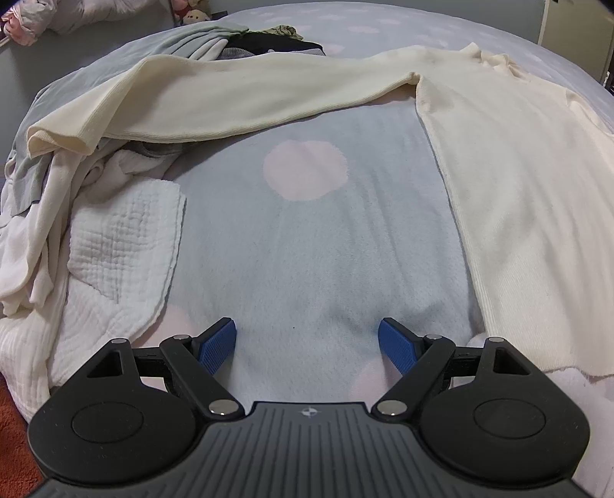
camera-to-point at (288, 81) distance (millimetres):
261
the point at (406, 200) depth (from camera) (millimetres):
185
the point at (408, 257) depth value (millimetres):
162
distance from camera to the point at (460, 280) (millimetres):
148
